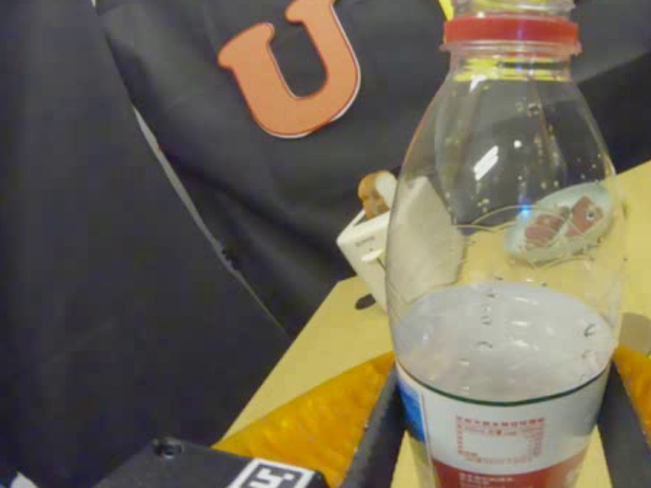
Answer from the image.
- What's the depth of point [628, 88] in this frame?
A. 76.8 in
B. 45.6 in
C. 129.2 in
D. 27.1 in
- D
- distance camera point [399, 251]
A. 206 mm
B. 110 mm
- B
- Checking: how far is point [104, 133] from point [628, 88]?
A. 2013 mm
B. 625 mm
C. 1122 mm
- C
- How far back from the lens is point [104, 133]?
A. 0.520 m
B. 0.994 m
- B
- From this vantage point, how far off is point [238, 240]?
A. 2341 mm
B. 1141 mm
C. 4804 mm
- B
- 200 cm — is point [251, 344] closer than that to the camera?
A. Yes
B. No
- A
